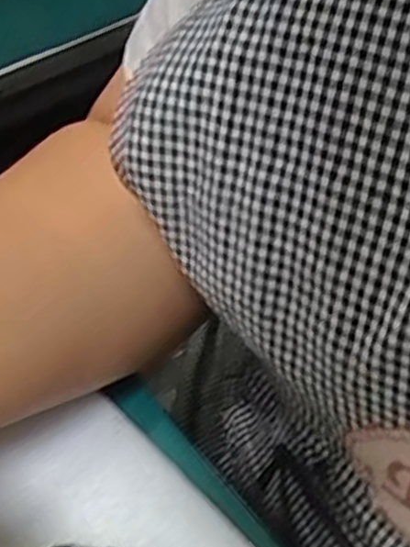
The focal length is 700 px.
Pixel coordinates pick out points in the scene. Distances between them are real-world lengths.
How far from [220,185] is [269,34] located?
0.05 metres

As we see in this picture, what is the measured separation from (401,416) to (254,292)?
0.196ft

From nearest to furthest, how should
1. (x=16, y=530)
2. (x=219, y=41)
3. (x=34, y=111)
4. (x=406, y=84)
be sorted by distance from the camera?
(x=406, y=84) → (x=219, y=41) → (x=16, y=530) → (x=34, y=111)

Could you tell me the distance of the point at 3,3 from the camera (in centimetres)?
50.1

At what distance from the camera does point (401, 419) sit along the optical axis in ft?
0.71

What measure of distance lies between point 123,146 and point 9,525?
0.491 ft

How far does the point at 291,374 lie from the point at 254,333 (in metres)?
0.02

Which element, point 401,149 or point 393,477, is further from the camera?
point 393,477

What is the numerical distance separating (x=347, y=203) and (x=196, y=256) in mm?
65

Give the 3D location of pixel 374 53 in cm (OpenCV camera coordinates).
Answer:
(4.7, -6.1, 19.8)

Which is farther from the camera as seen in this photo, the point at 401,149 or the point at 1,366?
the point at 1,366

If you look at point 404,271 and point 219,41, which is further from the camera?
point 219,41

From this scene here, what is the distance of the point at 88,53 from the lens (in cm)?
49.3

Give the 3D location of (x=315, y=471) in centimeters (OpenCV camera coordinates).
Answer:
(4.9, 8.8, 31.5)

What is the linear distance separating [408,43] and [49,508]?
0.21 meters

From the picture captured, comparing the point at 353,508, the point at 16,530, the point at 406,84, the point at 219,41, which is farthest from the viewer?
the point at 353,508

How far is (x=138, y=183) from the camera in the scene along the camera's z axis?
24.7cm

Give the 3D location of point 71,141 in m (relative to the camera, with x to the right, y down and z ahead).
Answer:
(-0.065, -0.064, 0.340)

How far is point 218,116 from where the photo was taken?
8.80 inches

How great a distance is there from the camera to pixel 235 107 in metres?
0.22

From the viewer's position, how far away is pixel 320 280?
0.22 meters

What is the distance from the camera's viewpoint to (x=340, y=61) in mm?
202

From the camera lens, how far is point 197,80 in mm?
225
